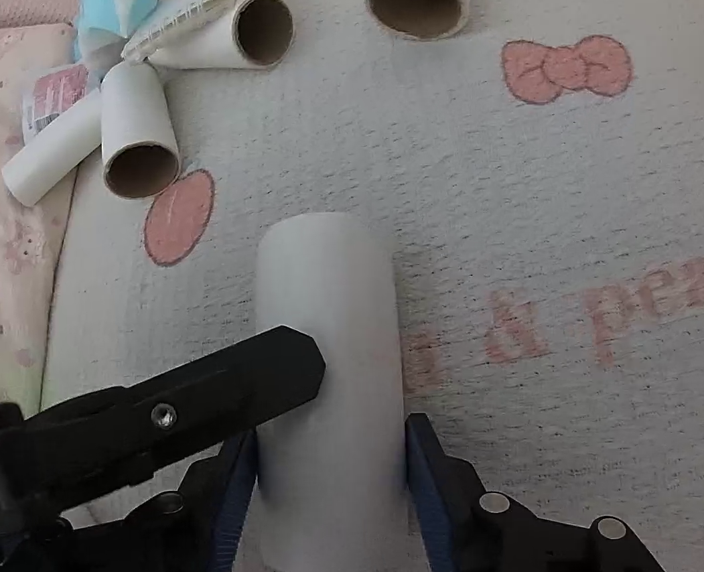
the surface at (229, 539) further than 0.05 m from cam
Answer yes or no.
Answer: Yes
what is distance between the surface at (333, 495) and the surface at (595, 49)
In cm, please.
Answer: 17.8 cm
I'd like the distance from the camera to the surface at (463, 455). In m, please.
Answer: 0.113 m
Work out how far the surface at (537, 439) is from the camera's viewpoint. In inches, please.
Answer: 4.1 in
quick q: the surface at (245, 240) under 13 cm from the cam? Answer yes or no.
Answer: No
